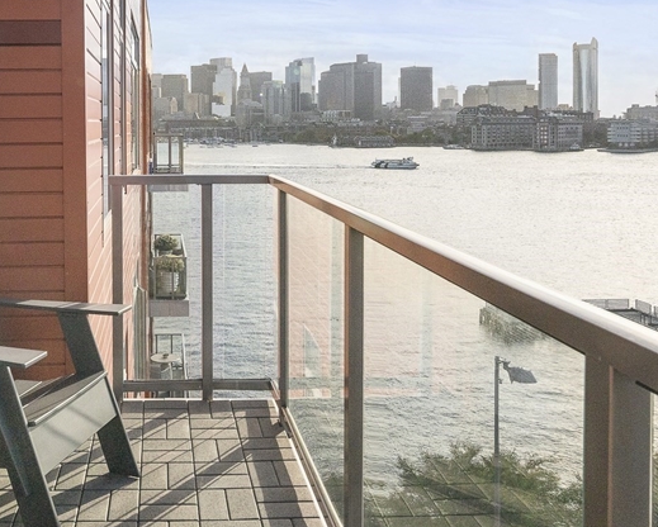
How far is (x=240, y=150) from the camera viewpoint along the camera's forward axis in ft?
38.6

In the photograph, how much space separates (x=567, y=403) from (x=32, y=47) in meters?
3.09

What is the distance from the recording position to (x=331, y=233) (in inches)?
112

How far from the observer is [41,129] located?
12.0ft

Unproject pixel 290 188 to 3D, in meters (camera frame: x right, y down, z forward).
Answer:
(-0.15, -0.30, 3.69)

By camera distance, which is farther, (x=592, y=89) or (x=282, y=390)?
(x=592, y=89)

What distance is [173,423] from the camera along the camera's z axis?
3.82 m

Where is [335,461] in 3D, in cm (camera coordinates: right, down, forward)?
(2, 58, 273)

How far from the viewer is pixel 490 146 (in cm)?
808

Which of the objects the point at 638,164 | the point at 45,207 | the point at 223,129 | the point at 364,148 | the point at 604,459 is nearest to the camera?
the point at 604,459

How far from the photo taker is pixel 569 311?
1.11 metres

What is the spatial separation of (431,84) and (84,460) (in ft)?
36.7

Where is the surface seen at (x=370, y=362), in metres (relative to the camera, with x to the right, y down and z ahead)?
(0.10, 0.24, 2.21)

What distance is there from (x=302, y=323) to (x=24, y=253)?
46.3 inches

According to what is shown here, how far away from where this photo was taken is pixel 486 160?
36.6ft

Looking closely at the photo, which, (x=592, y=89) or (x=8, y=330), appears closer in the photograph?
(x=8, y=330)

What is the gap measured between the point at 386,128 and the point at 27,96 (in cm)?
631

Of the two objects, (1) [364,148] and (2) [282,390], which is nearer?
(2) [282,390]

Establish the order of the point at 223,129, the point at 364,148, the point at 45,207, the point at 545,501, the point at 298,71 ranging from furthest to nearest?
1. the point at 298,71
2. the point at 223,129
3. the point at 364,148
4. the point at 45,207
5. the point at 545,501

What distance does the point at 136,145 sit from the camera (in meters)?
10.0

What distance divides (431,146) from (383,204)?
77.4 feet

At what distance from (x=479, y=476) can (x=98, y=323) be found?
341 cm

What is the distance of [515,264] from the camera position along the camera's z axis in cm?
2989
